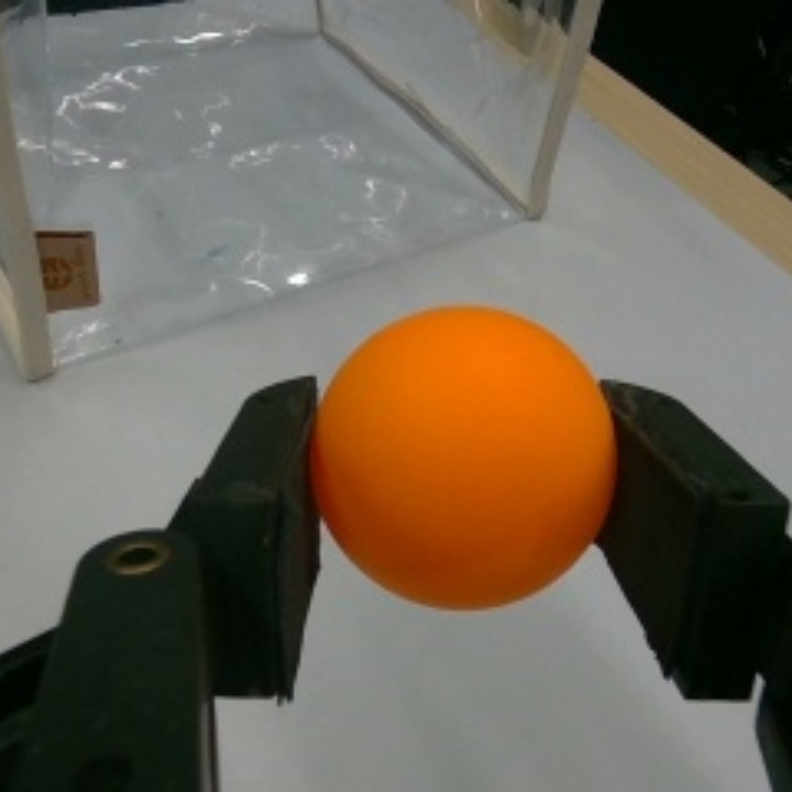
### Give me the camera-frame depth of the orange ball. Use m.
0.078

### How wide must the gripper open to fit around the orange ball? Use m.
0.036

